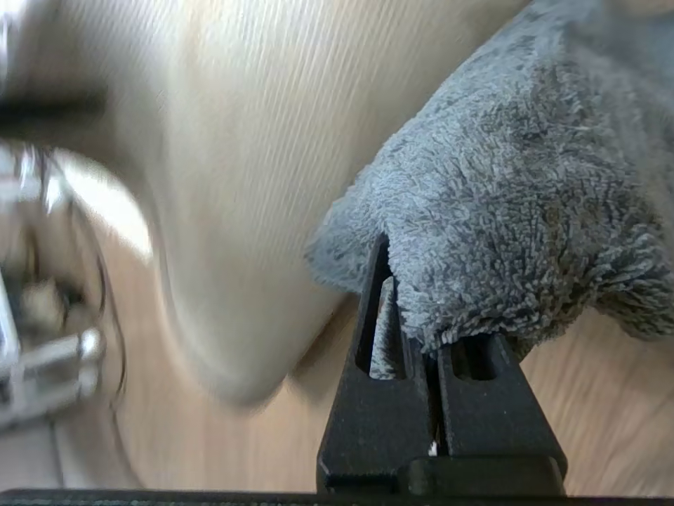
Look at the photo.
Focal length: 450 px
Q: The spot at pixel (141,426) and the spot at pixel (417,159): which of them is farther from the lens?
A: the spot at pixel (141,426)
Q: Along the viewing direction, how far away is the spot at pixel (482,123) (inches)?
A: 4.0 inches
Q: Please compare the spot at pixel (147,412) and the spot at pixel (337,329) and say which is nearer to the camera.
A: the spot at pixel (337,329)
Q: How far is the spot at pixel (397,189) from where the picture was taken (inches)?
A: 3.9 inches
Q: The spot at pixel (141,426) and the spot at pixel (147,412): distance (inches)?
A: 2.8 inches
Q: From the camera, how far is the spot at pixel (298,398) (inches)?
A: 18.0 inches
Q: What is the Euclidean distance between the spot at pixel (397,189) and the spot at pixel (482,123) (inches)?
A: 1.0 inches
